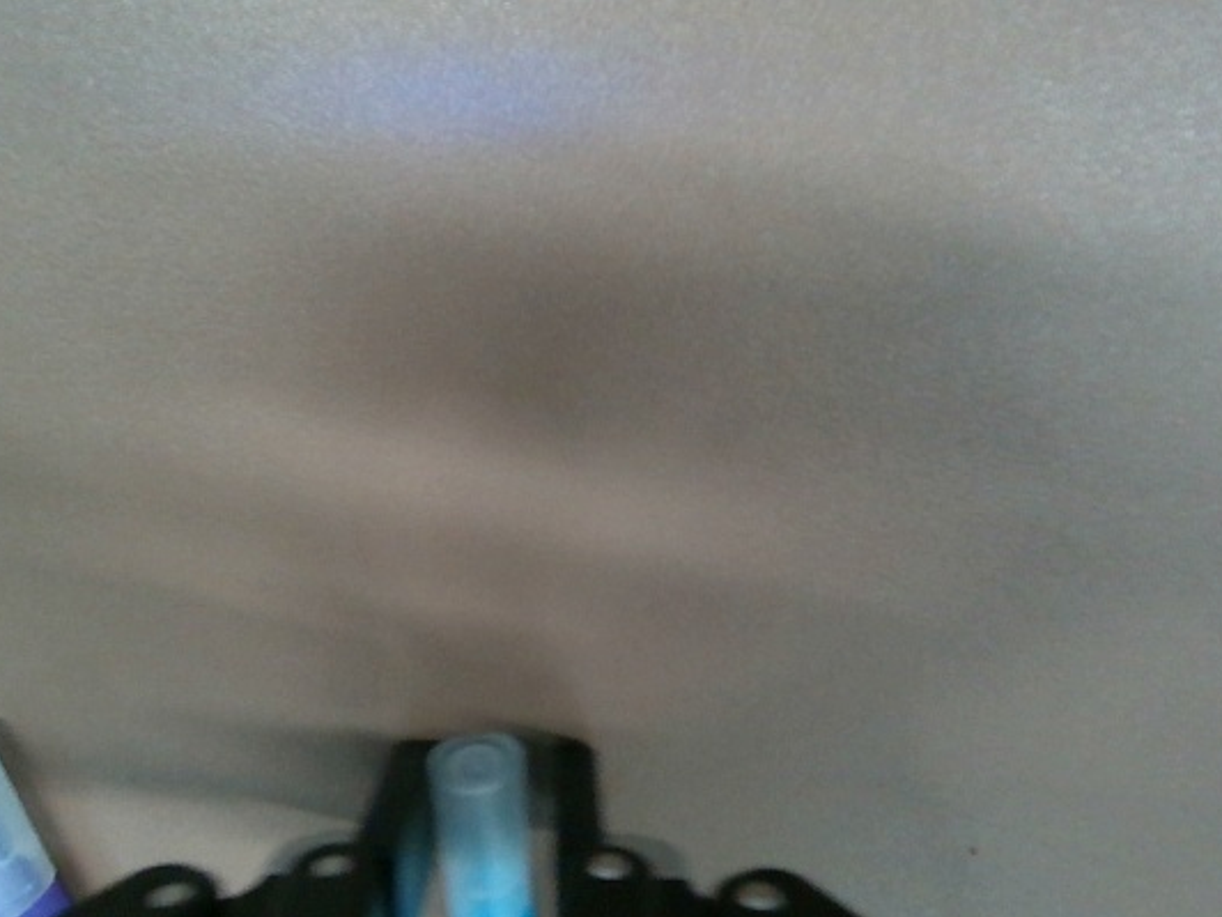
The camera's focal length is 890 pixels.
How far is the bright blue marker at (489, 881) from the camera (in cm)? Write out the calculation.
Real size ≈ 1.4 cm
Edges: (444, 884), (531, 879)
Apparent size = √((531 − 444)² + (884 − 879)²) = 87 px
Depth = focal length × real size ÷ apparent size = 890 × 1.4 ÷ 87 = 14.3 cm
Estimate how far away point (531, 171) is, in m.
0.118
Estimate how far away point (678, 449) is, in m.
0.134
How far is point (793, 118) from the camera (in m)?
0.116
